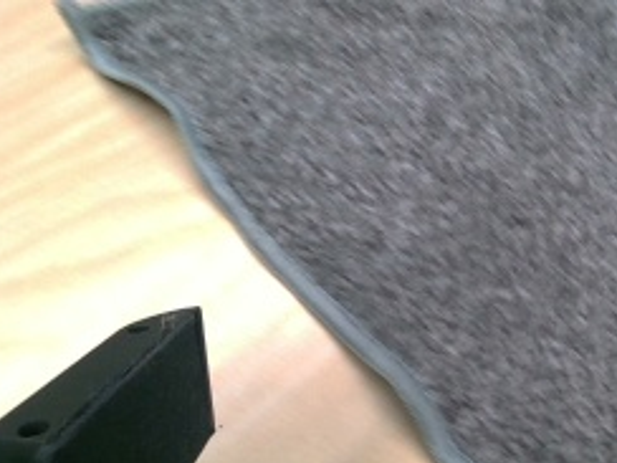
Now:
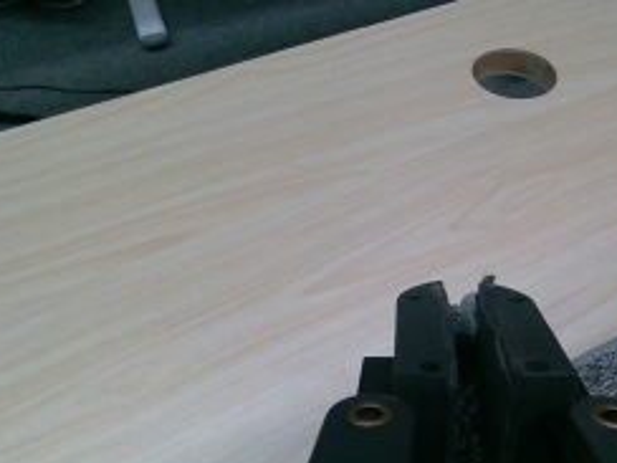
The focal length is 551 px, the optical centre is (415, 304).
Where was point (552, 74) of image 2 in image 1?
out of view
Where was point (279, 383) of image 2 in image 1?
out of view
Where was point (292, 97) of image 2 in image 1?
out of view
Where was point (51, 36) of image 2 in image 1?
out of view
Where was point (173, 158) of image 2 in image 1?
out of view
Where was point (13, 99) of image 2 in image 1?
out of view
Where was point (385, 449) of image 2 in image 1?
on the gripper
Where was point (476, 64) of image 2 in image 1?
out of view
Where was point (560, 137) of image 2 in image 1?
out of view
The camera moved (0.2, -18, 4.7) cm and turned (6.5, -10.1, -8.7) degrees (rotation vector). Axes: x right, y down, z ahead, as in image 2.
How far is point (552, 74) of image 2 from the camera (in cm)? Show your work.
Same point in image 1: out of view, so can't triangulate
Depth by eye ≈ 32.3 cm
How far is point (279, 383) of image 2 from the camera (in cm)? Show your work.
Same point in image 1: out of view, so can't triangulate
Depth by eye ≈ 20.9 cm
